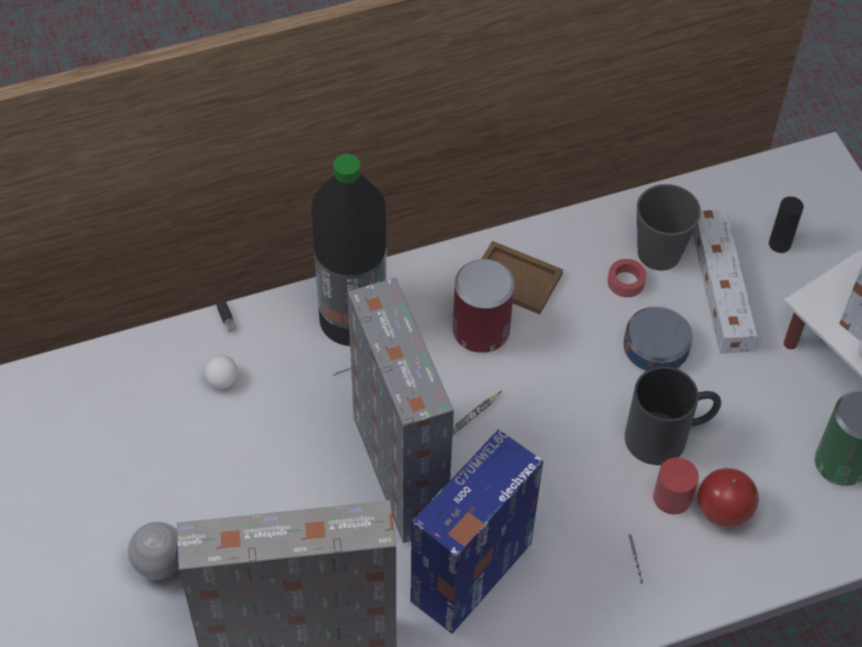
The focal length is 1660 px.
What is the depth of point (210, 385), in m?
2.090
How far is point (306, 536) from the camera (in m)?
1.653
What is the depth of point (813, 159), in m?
2.312
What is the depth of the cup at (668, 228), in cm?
216.8
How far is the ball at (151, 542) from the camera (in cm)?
186.4
